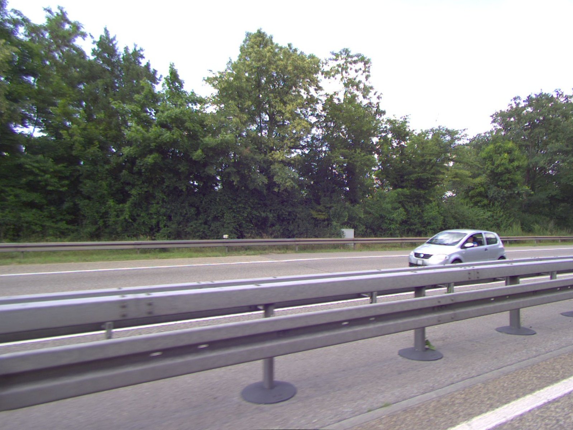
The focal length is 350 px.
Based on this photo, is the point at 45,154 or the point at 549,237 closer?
the point at 45,154

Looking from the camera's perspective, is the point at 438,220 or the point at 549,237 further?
the point at 549,237

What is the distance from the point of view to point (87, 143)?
17387mm

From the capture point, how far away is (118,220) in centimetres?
1758

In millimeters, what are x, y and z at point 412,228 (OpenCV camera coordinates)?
(10063, 1025, 27940)

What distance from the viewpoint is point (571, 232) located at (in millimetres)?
34901

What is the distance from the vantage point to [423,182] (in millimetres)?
29441

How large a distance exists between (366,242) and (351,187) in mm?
4707

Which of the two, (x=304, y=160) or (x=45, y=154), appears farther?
(x=304, y=160)

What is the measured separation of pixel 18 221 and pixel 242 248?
32.9 ft

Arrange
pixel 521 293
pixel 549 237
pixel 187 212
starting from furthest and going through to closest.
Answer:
pixel 549 237 > pixel 187 212 > pixel 521 293

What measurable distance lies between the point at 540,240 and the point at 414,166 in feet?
45.2

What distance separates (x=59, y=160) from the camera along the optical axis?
1708 centimetres

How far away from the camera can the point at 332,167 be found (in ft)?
80.1

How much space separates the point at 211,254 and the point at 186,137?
5972mm

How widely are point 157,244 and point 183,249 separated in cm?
166

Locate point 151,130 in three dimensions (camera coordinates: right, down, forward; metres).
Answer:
(-6.14, -3.68, 16.22)

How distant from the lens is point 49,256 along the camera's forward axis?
1410 centimetres

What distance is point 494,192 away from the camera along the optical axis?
3336 centimetres

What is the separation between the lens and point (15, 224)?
16.0 m

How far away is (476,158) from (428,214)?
37.6 ft

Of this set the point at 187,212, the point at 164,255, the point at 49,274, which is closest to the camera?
the point at 49,274

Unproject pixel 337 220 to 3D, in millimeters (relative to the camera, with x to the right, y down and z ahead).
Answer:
(3518, 344, 24092)
